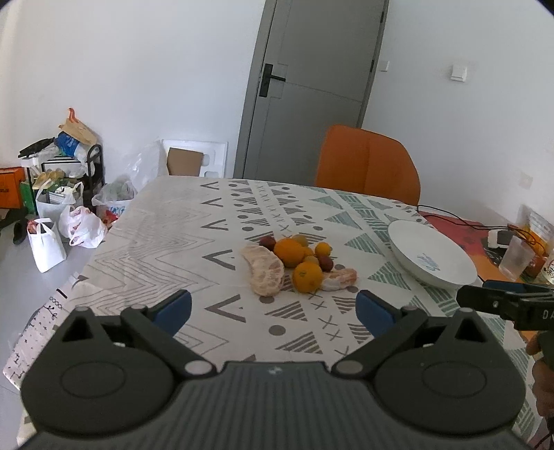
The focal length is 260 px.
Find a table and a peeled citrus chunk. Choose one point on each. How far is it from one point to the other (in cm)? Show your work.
Table: pixel (166, 242), depth ~ 34.8 cm
Peeled citrus chunk: pixel (265, 273), depth ~ 31.8 cm
Difference across the image ~ 14.8 cm
Depth difference = 34.8 - 31.8 = 3.0 cm
Total distance = sqrt(difference across the image**2 + depth difference**2) = sqrt(14.8**2 + 3.0**2) = 15.1 cm
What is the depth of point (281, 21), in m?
1.281
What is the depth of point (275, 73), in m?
1.484
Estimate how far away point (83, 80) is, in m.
1.184
